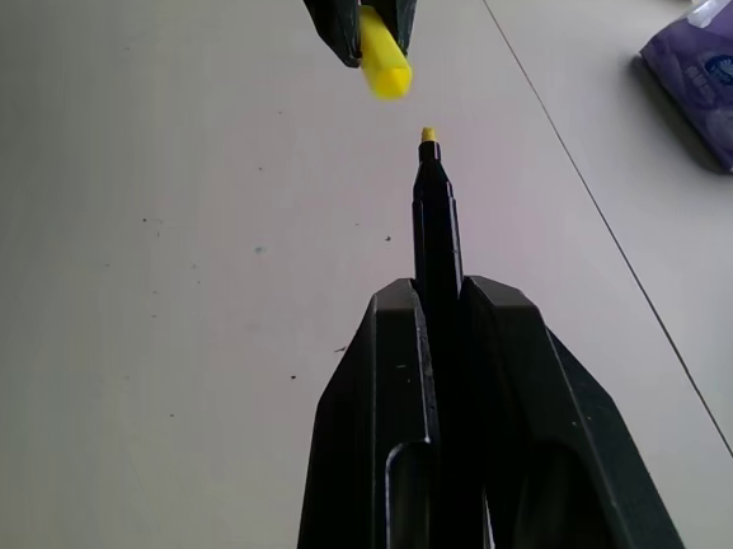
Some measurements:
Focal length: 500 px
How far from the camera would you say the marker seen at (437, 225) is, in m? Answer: 0.101 m
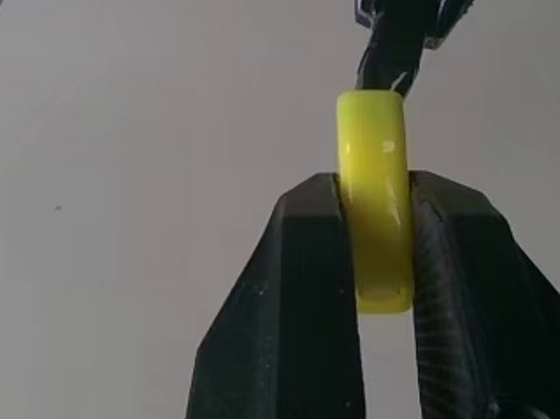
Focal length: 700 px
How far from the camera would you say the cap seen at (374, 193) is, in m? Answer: 0.093 m
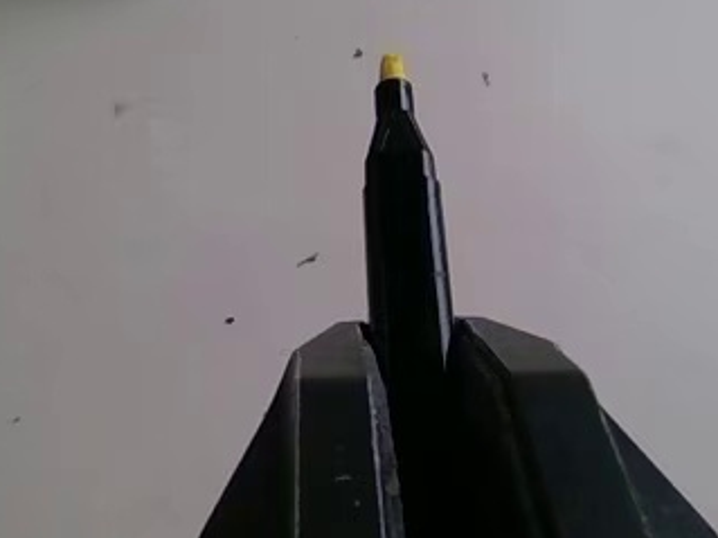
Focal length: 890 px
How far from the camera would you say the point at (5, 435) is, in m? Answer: 0.175 m
